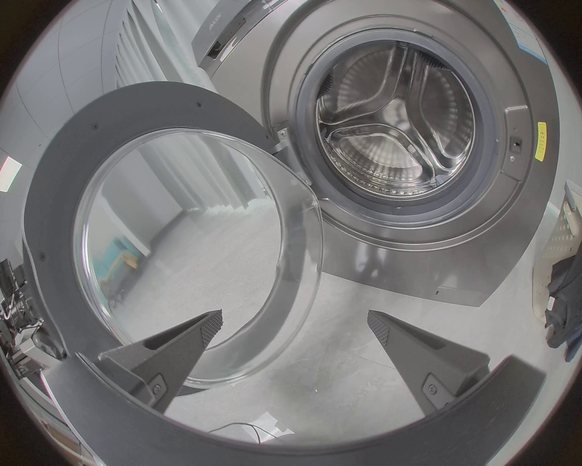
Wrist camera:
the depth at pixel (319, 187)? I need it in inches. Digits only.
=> 13.2
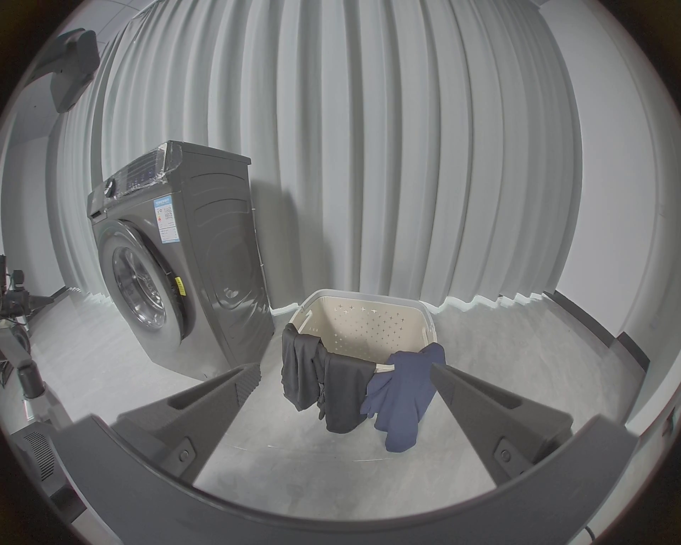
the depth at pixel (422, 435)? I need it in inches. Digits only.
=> 17.7
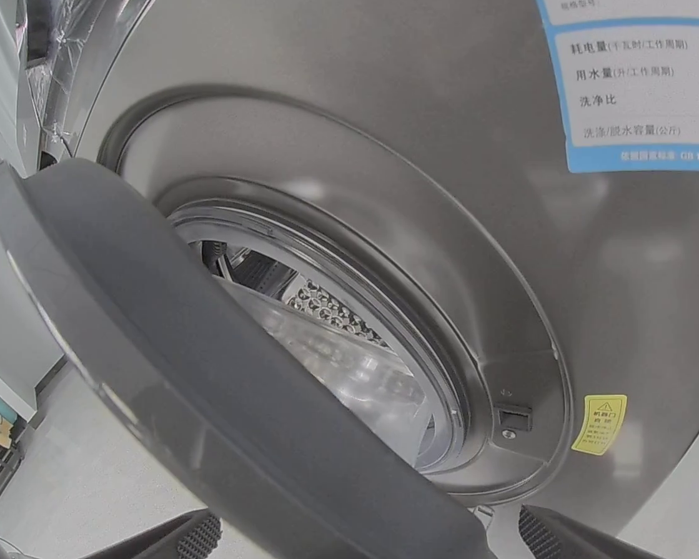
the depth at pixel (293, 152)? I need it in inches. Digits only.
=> 5.2
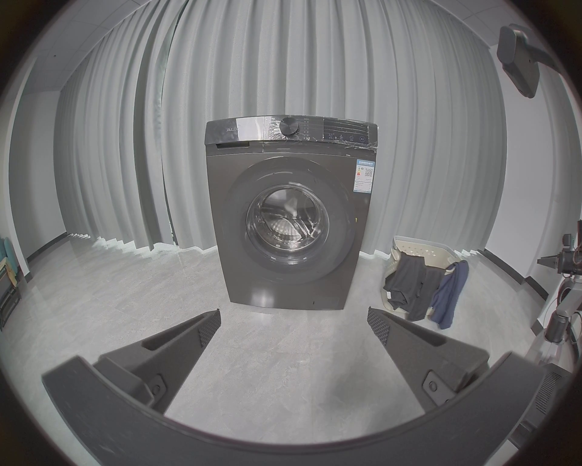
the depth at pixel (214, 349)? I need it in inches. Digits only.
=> 21.0
